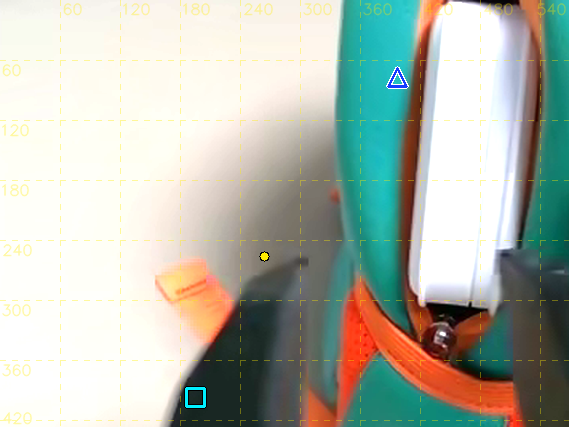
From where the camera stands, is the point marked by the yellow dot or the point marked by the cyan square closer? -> The point marked by the cyan square.
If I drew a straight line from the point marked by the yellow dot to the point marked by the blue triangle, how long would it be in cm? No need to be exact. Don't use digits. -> Twenty-one centimetres.
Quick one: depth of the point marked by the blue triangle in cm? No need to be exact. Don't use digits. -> Seventeen centimetres.
